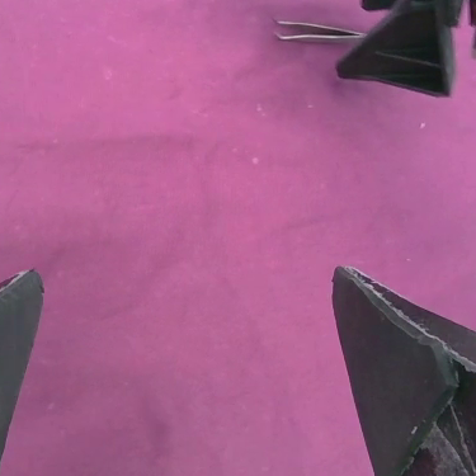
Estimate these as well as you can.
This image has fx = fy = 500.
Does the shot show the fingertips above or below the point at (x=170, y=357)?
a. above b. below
a. above
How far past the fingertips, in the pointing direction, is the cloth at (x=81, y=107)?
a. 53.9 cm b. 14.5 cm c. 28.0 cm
b. 14.5 cm
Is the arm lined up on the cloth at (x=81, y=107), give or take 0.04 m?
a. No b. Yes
a. No
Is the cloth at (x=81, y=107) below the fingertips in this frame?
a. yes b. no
b. no
